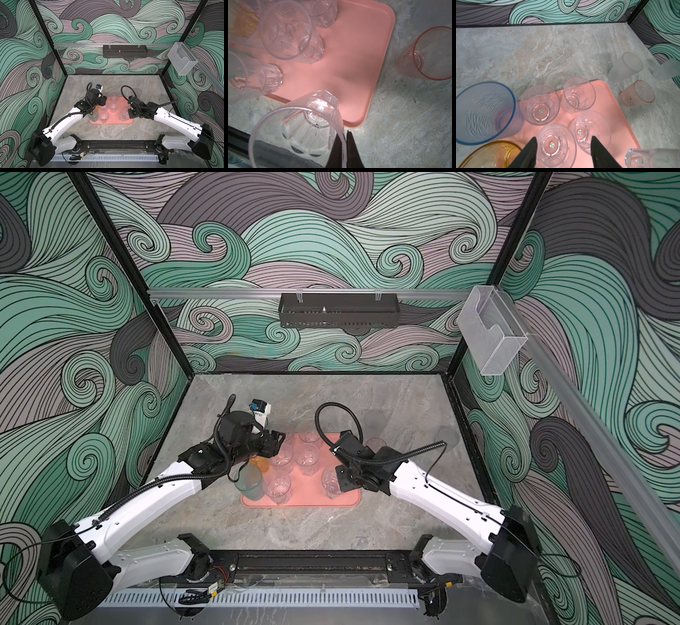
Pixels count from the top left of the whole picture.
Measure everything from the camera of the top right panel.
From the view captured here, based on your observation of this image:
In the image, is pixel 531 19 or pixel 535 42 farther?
pixel 531 19

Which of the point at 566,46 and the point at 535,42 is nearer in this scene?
the point at 535,42

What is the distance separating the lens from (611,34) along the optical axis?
0.546 metres

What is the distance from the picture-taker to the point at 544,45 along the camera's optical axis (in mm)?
393

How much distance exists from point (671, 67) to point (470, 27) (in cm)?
82.7

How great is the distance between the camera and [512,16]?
402 millimetres

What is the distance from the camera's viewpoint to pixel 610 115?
331 mm

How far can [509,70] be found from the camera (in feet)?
1.016

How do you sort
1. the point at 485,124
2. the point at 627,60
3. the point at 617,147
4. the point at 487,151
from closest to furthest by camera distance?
the point at 487,151, the point at 485,124, the point at 617,147, the point at 627,60

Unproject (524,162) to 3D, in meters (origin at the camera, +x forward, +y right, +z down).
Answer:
(0.061, -0.030, 0.049)

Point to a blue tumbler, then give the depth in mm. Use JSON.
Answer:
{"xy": [481, 113], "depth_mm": 171}

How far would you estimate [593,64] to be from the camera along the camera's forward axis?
1.360 ft

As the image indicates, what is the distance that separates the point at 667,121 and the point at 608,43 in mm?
397

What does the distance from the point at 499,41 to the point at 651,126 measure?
63.7 centimetres

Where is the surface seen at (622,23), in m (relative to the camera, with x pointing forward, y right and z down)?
(0.631, 0.350, -0.368)

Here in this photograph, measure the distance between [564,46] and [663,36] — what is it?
1.932ft

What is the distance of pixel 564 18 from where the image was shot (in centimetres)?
50.4

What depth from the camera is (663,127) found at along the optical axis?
0.364 meters
